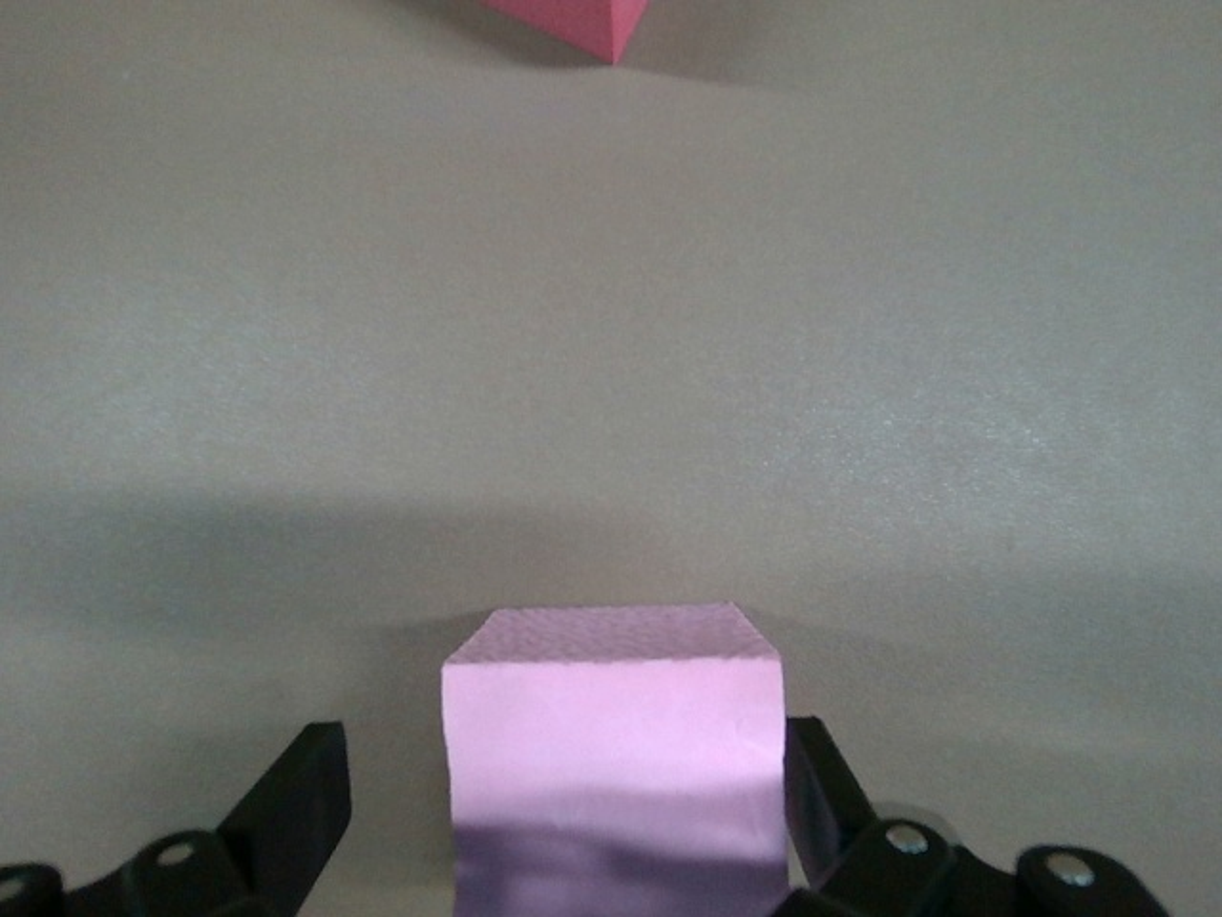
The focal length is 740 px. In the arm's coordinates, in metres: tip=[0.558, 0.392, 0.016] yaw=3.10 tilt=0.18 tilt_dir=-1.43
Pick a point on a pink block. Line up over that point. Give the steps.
Pink block: at (611, 755)
Where the gripper would land: (567, 730)
Offset right in the image ≈ 0.012 m
Offset up in the image ≈ 0.008 m (measured parallel to the ground, though from here the point appears below the landing spot)
Image right, in the arm's axes = (cos(yaw), sin(yaw)) = (cos(3.10), sin(3.10)) = (-0.999, 0.042)
Image up, in the arm's axes = (-sin(yaw), cos(yaw)) = (-0.042, -0.999)
Move = offset right × image right + offset up × image up = 0.012 × (-0.999, 0.042) + 0.008 × (-0.042, -0.999) = (-0.012, -0.007) m
Target = tip + move = (0.558, 0.392) + (-0.012, -0.007) = (0.546, 0.385) m
Distance to move = √((-0.012)² + (-0.007)²) = 0.014 m
Lined up to begin with (within 0.02 m)? 0.014 < 0.02, so yes
